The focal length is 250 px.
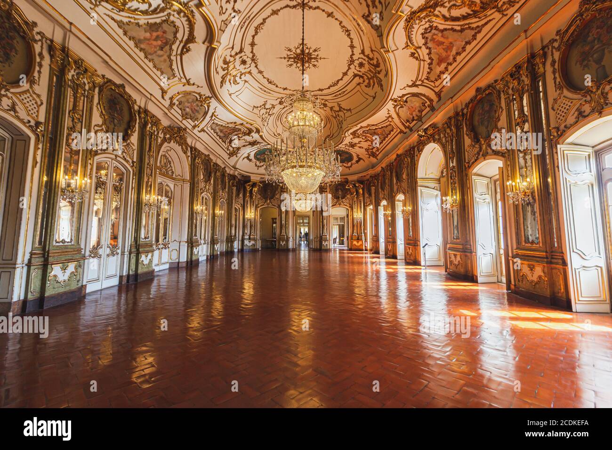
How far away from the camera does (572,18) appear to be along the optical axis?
4105 millimetres

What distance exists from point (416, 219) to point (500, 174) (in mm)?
4380

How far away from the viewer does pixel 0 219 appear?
13.3ft

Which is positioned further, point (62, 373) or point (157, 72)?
point (157, 72)

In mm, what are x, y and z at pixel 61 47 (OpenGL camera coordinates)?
(-4571, 3319, -4680)

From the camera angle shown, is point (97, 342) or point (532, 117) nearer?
point (97, 342)

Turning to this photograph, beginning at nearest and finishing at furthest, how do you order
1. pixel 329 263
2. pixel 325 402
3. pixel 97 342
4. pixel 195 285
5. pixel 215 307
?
pixel 325 402, pixel 97 342, pixel 215 307, pixel 195 285, pixel 329 263

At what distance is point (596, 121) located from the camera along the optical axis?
12.6ft

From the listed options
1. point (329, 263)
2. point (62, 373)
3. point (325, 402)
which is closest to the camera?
point (325, 402)

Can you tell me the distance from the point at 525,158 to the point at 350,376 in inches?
222

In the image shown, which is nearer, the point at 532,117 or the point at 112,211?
the point at 532,117

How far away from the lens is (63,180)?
470 centimetres

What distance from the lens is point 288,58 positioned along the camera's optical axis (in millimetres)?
7969

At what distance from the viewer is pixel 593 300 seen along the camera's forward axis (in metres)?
4.20

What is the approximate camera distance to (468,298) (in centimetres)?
499

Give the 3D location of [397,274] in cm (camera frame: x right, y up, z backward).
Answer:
(290, -156, -792)

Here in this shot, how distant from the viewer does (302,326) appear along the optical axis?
135 inches

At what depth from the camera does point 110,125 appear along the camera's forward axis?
19.6ft

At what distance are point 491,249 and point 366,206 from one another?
10.9m

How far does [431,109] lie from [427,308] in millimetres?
6758

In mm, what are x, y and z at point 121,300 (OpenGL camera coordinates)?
(-3602, -1464, -4871)

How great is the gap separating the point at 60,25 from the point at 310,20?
531cm

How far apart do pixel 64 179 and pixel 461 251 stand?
9.52 meters
